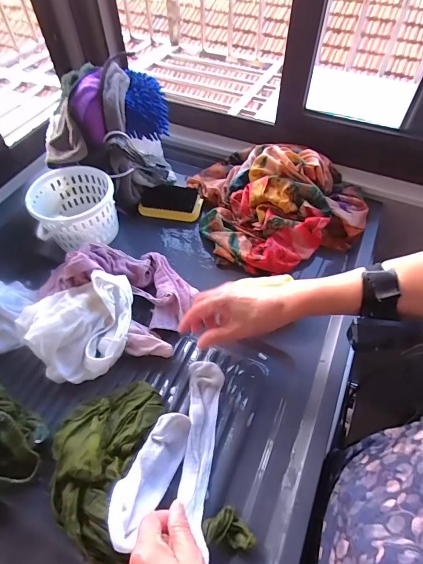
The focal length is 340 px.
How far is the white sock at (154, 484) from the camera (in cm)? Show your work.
Opposite edges: (187, 415), (111, 544)
Actual size ≈ 16.6 cm
Size in the image = √((187 - 111)² + (544 - 415)²) = 150 px
Depth = focal length × actual size / size in the image = 340 × 16.6 / 150 = 37.6 cm
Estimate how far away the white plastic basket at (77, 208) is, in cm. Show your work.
Opposite edges: (26, 208), (116, 208)
Actual size ≈ 15.7 cm
Size in the image = 116 - 26 = 90 px
Depth = focal length × actual size / size in the image = 340 × 15.7 / 90 = 59.3 cm
